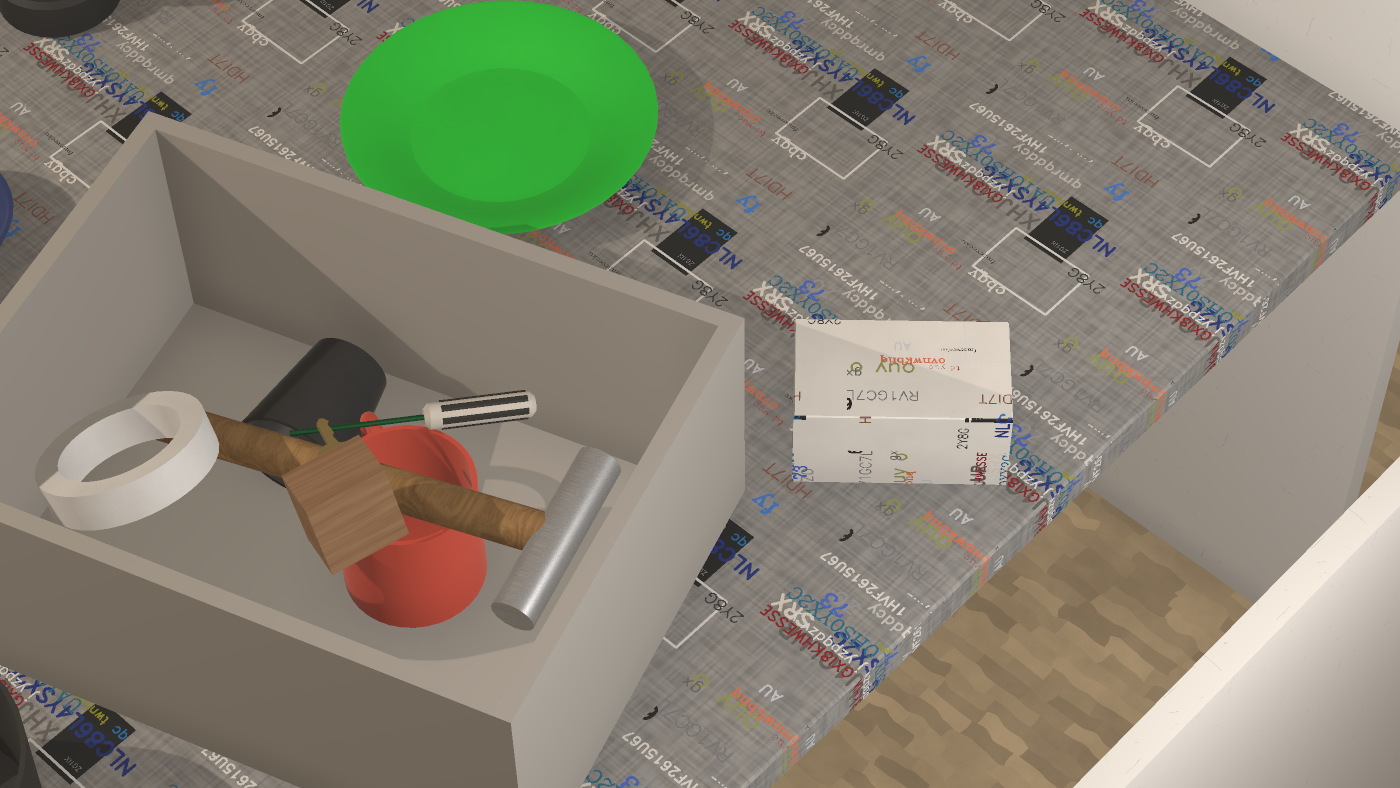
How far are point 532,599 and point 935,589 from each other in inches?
11.28

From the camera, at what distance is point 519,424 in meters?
1.96

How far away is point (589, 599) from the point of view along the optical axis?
1.69 metres

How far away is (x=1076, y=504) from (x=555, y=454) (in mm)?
827

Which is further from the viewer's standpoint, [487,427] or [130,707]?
[487,427]

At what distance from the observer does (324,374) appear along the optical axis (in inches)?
74.92

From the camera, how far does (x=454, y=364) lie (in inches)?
76.57

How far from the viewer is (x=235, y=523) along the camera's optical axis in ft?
6.29

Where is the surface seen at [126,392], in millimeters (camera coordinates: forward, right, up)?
(1976, -365, 1)

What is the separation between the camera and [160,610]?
1.71 meters

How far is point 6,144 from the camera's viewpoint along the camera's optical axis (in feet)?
6.94

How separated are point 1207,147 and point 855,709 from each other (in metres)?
0.65

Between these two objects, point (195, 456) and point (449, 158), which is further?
point (449, 158)

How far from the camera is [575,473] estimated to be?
69.31 inches

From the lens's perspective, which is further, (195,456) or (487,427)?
(487,427)

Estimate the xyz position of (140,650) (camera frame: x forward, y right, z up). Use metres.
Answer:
(1.760, -0.317, -0.145)

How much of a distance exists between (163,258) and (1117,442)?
614mm
